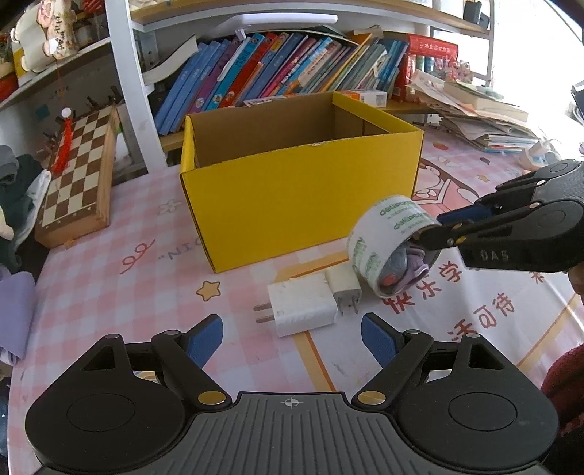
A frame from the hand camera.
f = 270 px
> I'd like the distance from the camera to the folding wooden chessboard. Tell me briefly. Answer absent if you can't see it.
I'd estimate 34.1 cm.
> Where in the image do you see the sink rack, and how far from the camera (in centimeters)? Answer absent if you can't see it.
absent
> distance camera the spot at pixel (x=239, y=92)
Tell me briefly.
Estimated at 50.1 cm.
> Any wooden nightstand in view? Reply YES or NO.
NO.
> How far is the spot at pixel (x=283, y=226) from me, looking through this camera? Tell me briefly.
That's 26.2 cm.
